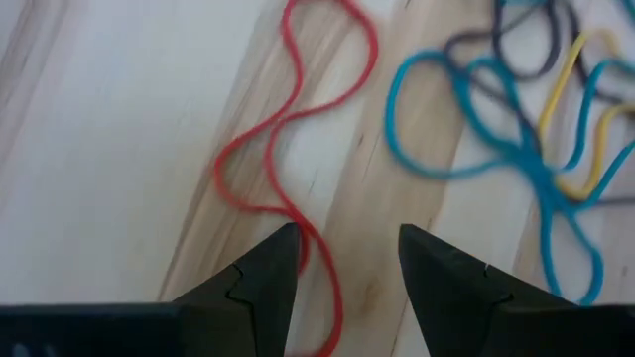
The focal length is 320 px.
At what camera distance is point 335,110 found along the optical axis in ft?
0.39

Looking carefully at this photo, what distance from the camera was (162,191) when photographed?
10.6 cm

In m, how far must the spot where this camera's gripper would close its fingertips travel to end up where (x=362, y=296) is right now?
0.03

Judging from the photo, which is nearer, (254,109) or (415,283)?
(415,283)

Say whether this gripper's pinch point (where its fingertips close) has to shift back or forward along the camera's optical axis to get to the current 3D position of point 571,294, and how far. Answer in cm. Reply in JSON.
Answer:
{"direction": "forward", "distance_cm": 3.2}

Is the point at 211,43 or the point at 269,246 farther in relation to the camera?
the point at 211,43

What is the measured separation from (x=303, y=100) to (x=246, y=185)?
3.7 centimetres

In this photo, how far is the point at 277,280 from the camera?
75mm

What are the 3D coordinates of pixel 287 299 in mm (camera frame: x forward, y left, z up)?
(86, 9, -32)

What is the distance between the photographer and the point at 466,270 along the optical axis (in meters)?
0.07

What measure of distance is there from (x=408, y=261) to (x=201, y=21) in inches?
4.11

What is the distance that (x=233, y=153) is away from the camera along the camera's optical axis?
0.11 m

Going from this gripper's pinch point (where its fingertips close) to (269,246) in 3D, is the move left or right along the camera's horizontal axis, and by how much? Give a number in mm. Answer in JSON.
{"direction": "left", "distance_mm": 23}

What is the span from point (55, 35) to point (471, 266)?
0.14 metres

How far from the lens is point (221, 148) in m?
0.11

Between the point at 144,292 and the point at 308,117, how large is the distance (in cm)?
8.1

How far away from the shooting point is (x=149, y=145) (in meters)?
0.11

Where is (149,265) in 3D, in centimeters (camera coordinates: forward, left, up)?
(10.4, 5.6, -2.7)

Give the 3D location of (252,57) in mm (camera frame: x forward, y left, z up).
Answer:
(113, 24, 44)

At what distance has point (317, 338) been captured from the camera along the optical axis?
0.12 m

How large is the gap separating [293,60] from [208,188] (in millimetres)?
55

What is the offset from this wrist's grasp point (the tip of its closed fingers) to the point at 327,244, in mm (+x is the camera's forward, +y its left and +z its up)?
(11, 7, -4)

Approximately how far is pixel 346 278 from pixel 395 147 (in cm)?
5.4

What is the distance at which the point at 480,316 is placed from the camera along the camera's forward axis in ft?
0.20

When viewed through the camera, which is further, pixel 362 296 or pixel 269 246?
pixel 362 296
